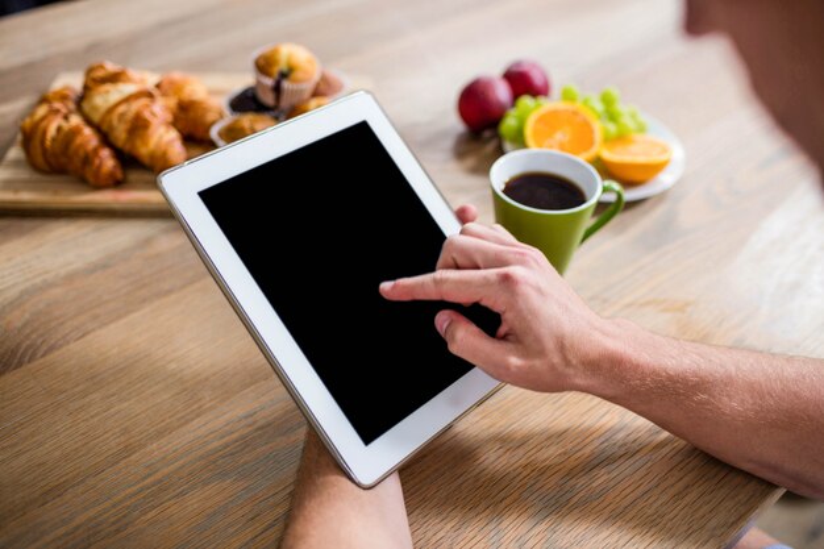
Out of the point at (108, 200) and the tablet, which one is the farther away? The point at (108, 200).
What's the distance to the white plate at (660, 178) from the camera position? Report lengths in m. A rough figure will do. I'd say 0.82 meters.
Less than 0.45 meters from the camera: is that where the orange slice at (564, 129) is? (yes/no) no
am i right that the croissant at (132, 115) is further from camera than the green coffee mug
(yes/no) yes
Could you estimate how far the point at (753, 315) is from the camera? Report lengths in m. A rough figure will do. It's 0.71 meters away.
How much extra distance from the camera does the point at (703, 58) have compared with the point at (274, 415)? Report lengths in m. A rough figure will do. Roughly 0.37 meters.
Q: distance between the point at (108, 200) and the croissant at (132, 115)? Report lengths in m. A rough figure will do. Straight line: 0.09 meters.
Estimate the real-world distance between the green coffee mug at (552, 221) and the tablet at (332, 270). Report lengths in m. A rough figure will do. Close to 0.17 meters.
